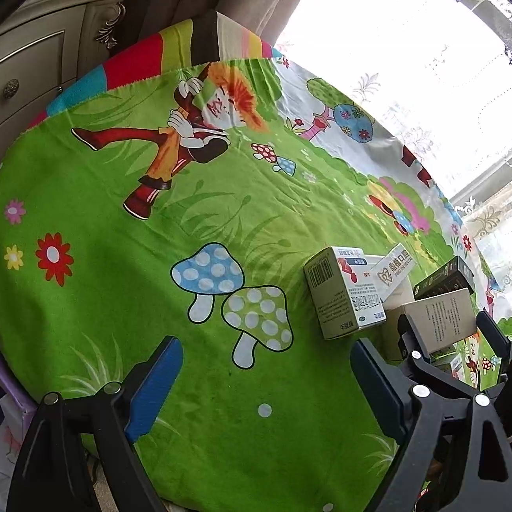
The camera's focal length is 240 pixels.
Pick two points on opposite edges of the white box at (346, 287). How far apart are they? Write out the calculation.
Actual span ~ 5.3 cm
Edges: (312, 298), (373, 279)
Span in the image = sqrt((373 - 312)**2 + (298 - 279)**2) = 64 px
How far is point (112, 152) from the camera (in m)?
0.160
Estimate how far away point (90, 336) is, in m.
0.118
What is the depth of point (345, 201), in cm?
29.6
